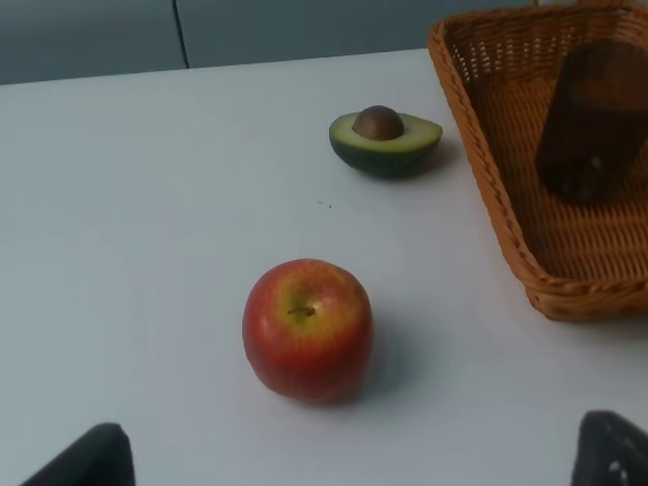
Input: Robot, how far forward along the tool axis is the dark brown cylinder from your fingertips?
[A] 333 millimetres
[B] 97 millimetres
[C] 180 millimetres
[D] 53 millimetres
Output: A
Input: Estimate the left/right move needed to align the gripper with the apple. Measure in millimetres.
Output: left: 15 millimetres
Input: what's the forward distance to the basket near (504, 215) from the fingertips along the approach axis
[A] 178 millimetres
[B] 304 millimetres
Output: B
